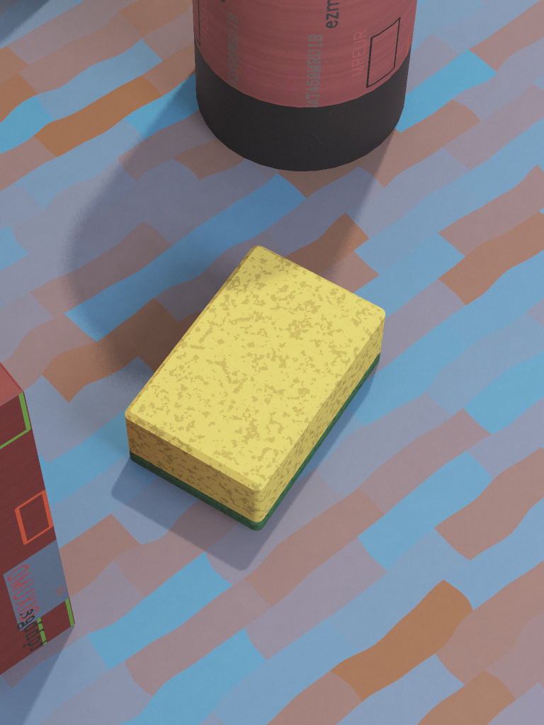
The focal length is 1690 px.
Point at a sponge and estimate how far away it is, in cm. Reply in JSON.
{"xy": [255, 386], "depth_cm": 59.2}
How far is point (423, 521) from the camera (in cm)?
60.3
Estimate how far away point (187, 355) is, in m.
0.598
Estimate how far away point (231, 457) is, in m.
0.577
